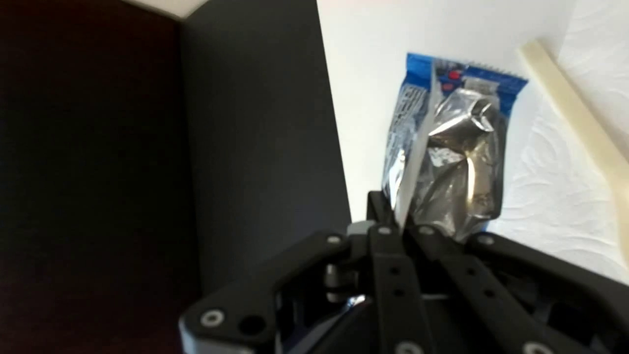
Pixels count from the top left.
What's the depth to the wrapper at (x=464, y=152)?
[a] 0.135 m [b] 0.203 m
[a] 0.135 m
closest to cam between the surface at (x=328, y=224) and the surface at (x=233, y=158)?
[a] the surface at (x=328, y=224) [b] the surface at (x=233, y=158)
[a] the surface at (x=328, y=224)
Give me the depth of the surface at (x=375, y=296).
[a] 0.178 m [b] 0.366 m [c] 0.087 m [d] 0.042 m
[c] 0.087 m
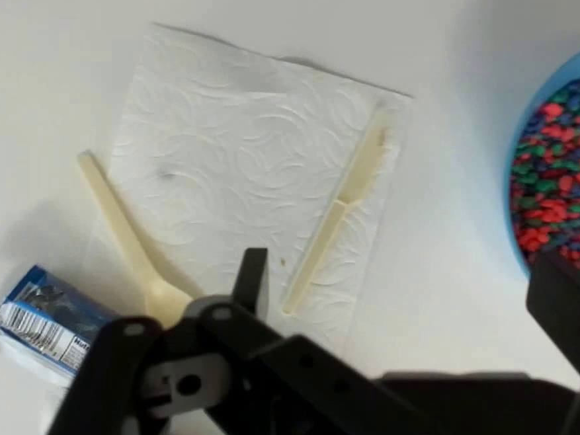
What's the depth to the pale knife at (x=335, y=211)?
[a] 0.768 m [b] 0.496 m [c] 0.321 m
[c] 0.321 m
Give me the depth of the surface at (x=129, y=196).
[a] 0.154 m [b] 0.320 m
[b] 0.320 m
